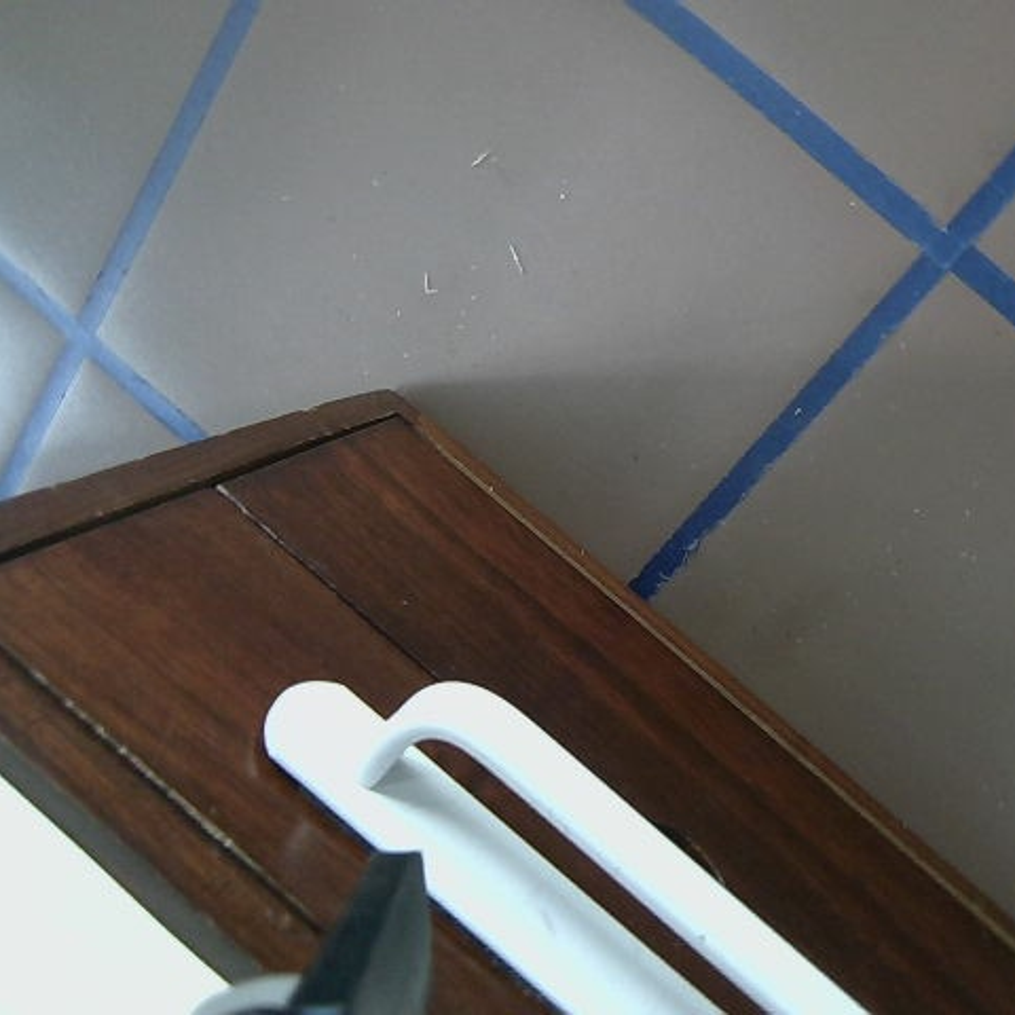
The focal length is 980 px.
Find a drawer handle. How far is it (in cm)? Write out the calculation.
Position in the image: (352, 755)
Edges: (491, 945), (620, 797)
Size in the image = √((620 − 491)² + (945 − 797)²) = 196 px
Actual size ≈ 4.0 cm
Depth = focal length × actual size / size in the image = 980 × 4.0 / 196 = 20.0 cm
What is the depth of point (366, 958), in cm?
11.6
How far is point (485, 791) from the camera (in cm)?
23.9
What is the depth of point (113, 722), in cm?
18.8
